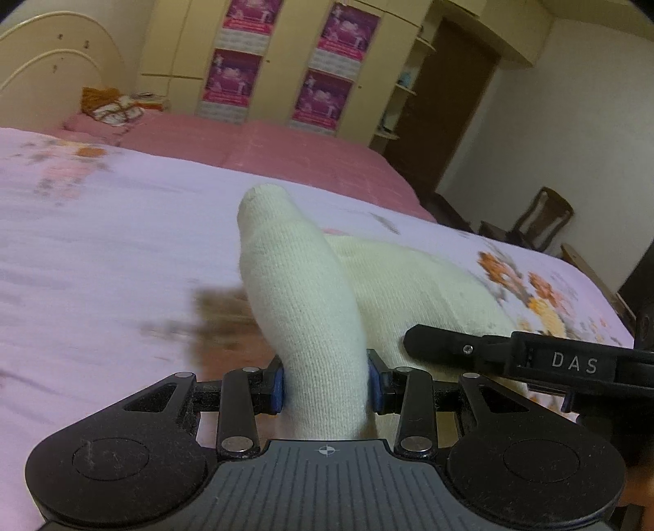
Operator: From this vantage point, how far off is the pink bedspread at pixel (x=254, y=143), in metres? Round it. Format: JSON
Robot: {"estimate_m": 1.39}
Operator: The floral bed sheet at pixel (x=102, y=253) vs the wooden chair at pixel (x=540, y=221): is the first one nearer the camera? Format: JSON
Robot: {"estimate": true}
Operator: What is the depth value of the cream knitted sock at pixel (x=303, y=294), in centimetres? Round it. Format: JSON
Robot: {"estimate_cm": 13}
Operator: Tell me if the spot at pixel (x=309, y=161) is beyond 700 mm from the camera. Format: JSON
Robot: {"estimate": true}
